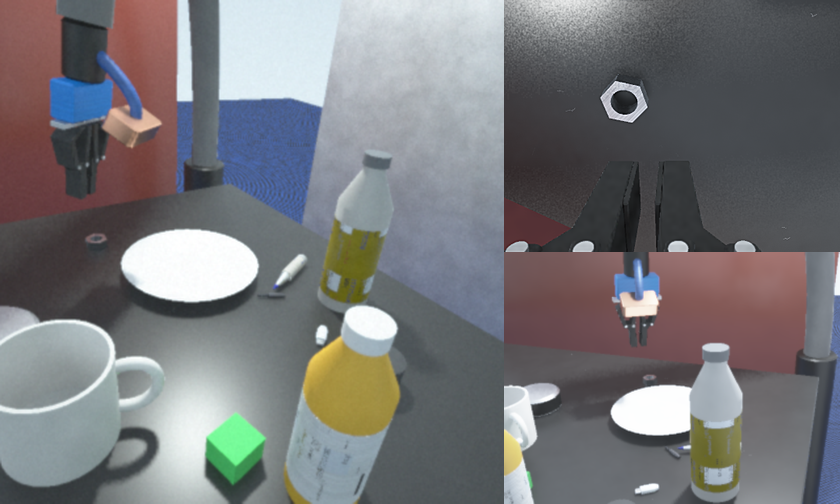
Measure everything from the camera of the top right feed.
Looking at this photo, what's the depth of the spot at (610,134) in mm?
206
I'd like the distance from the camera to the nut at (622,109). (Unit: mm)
189
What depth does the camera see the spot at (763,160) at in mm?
220
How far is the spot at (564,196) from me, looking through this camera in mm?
232
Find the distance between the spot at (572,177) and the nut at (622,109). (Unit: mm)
75
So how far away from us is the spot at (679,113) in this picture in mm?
199
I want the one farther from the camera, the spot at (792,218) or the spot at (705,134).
spot at (792,218)
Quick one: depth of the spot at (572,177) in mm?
223
